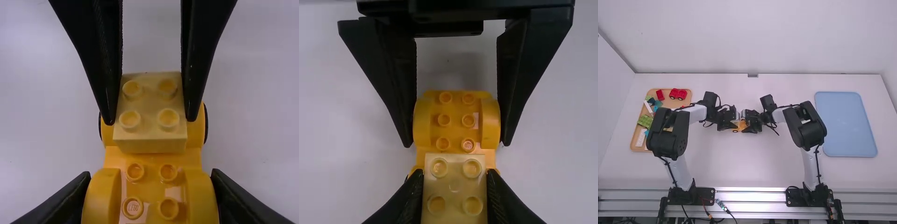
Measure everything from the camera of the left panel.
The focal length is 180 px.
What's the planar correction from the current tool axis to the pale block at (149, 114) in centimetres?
left: 0.1 cm / up: 3.4 cm
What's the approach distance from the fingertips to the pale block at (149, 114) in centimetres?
roughly 1.0 cm
